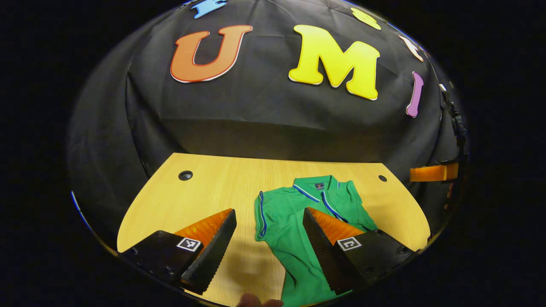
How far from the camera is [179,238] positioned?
6.5cm

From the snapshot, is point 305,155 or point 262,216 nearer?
point 262,216

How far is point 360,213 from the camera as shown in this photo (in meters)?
0.301

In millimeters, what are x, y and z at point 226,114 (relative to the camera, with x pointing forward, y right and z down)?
(404, -140, -155)

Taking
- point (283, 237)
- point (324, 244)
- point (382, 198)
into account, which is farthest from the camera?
point (382, 198)

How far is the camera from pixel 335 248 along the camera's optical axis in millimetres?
64

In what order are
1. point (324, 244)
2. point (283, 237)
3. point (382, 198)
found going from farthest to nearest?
point (382, 198) → point (283, 237) → point (324, 244)

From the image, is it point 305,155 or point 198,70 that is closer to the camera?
point 198,70

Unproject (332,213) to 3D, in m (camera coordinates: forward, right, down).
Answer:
(0.319, 0.170, 0.177)

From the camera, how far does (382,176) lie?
18.83 inches

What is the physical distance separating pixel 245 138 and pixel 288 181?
22.0 cm

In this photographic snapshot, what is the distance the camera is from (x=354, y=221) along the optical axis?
28.1 centimetres

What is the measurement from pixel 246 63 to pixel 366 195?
0.623 metres

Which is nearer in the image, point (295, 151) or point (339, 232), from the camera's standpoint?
point (339, 232)

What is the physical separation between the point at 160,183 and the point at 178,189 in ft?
0.264

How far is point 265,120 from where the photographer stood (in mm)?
424

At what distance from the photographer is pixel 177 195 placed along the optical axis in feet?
1.015

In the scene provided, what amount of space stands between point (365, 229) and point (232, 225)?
353 mm

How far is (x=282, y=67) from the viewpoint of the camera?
32.9 cm

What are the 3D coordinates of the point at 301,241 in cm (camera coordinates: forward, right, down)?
(22.7, 6.5, 19.8)

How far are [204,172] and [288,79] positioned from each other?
435 millimetres

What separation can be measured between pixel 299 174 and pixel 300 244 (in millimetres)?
284

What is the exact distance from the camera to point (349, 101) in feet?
1.267
